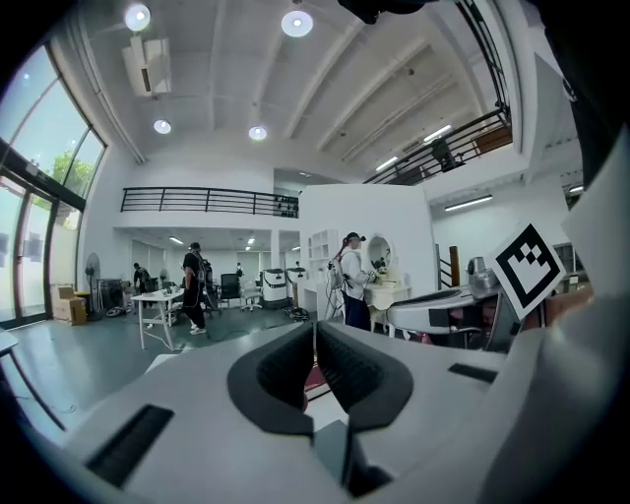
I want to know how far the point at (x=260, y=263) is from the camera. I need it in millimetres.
I'd estimate 7943mm.
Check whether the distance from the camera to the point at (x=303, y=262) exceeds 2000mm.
Yes
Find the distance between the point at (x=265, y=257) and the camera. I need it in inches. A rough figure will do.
It's 318in away.
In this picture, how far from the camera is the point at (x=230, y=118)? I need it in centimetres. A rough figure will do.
That's 383cm.
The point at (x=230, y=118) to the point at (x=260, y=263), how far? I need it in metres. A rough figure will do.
It comes to 6.77m.
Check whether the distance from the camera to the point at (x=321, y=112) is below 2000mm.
No
